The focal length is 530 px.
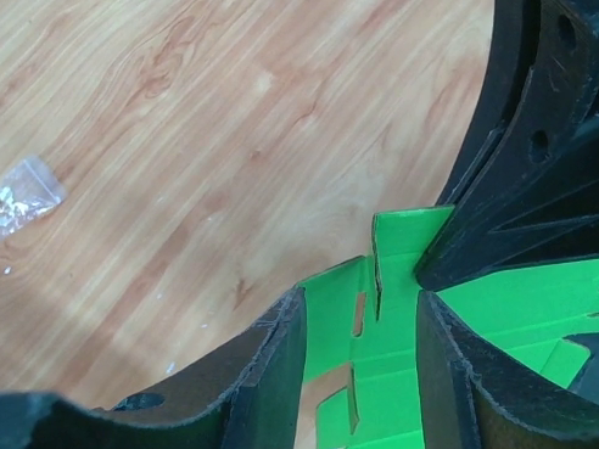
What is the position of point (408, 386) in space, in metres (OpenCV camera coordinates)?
(0.056, 0.082, 0.261)

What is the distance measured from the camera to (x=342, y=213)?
43.1 centimetres

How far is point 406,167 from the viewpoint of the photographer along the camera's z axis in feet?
1.46

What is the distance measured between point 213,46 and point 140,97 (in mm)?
74

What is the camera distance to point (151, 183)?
42.7 cm

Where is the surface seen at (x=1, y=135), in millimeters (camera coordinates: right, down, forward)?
(-223, -67, 429)

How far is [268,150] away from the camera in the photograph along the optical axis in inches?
17.30

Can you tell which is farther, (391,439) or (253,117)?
(253,117)

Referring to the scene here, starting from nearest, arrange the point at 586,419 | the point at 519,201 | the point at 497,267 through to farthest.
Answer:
the point at 586,419 → the point at 519,201 → the point at 497,267

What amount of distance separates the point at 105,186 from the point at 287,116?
0.15 meters

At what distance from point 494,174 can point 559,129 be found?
3.0 cm

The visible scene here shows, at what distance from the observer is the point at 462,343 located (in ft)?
0.32

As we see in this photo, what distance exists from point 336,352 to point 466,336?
12.3 cm

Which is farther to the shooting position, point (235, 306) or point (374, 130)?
point (374, 130)

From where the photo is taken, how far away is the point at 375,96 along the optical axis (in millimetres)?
457

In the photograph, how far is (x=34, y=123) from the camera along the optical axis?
0.43 m

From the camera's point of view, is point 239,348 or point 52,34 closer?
point 239,348

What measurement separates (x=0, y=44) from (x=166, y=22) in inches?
4.99

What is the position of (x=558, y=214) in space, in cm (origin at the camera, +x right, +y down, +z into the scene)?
(8.2, -0.3, 15.8)

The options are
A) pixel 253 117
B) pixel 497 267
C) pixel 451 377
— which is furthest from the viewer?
pixel 253 117

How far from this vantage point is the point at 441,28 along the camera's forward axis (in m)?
0.48

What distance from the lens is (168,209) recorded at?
423mm

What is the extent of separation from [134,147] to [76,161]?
44 millimetres
